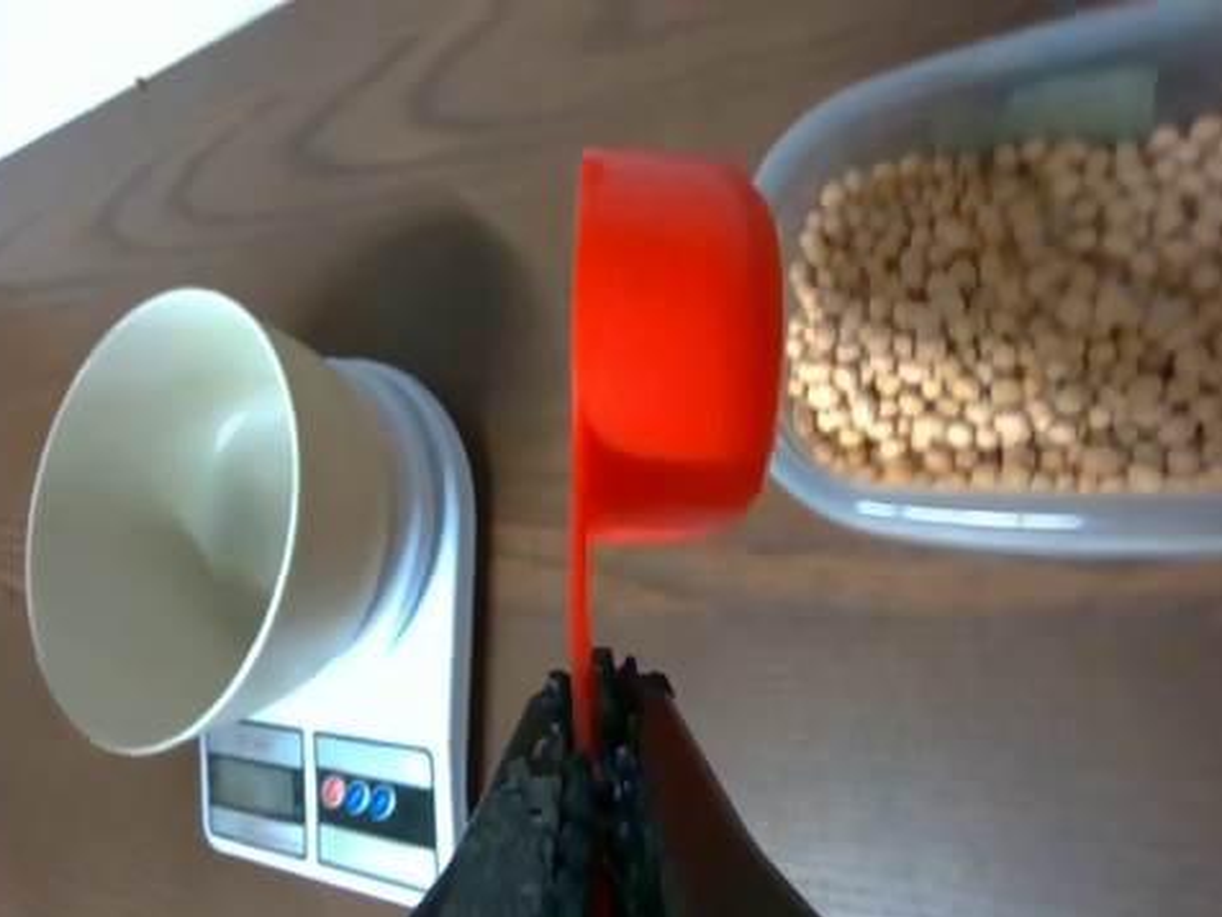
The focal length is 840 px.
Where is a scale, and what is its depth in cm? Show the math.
Position in the image: (335, 779)
Edges: (302, 873), (451, 427)
Apparent size = sqrt((451 - 302)**2 + (873 - 427)**2) = 470 px
True size ~ 20.0 cm
Depth = focal length * true size / apparent size = 840 * 20.0 / 470 = 35.7 cm
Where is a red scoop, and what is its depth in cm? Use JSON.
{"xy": [676, 273], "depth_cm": 10.6}
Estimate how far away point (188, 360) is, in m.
0.342
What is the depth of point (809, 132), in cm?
22.1
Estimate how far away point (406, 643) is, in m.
0.329
